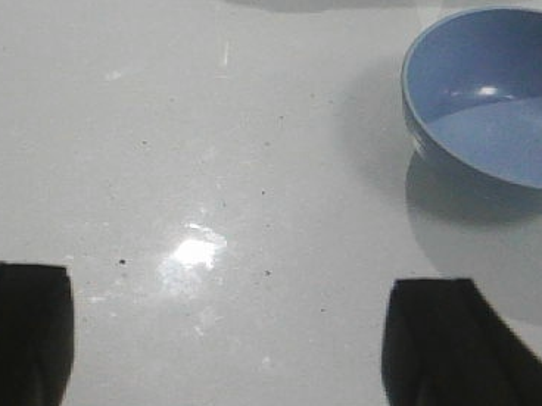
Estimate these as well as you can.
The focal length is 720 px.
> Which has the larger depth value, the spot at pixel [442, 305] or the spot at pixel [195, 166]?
The spot at pixel [195, 166]
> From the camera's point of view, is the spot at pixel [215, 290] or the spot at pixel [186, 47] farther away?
The spot at pixel [186, 47]
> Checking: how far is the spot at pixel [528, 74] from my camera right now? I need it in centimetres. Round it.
Approximately 45 centimetres
